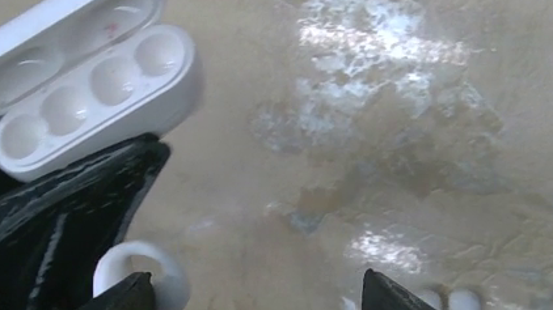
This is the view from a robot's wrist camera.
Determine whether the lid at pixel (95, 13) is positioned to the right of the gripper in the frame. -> no
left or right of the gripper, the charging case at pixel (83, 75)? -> Confirmed: left.
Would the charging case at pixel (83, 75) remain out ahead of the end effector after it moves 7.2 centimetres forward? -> no
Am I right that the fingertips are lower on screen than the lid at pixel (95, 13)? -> Yes.
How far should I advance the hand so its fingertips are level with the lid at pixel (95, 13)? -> The lid at pixel (95, 13) is 48 millimetres ahead.
